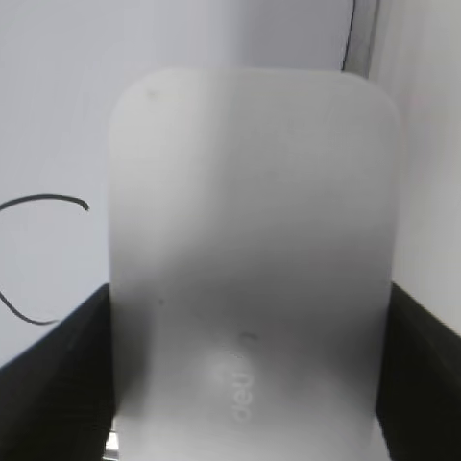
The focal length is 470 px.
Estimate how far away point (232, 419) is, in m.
0.10
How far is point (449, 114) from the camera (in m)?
0.26
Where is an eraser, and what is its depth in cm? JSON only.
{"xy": [252, 239], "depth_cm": 9.8}
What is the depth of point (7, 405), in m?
0.07
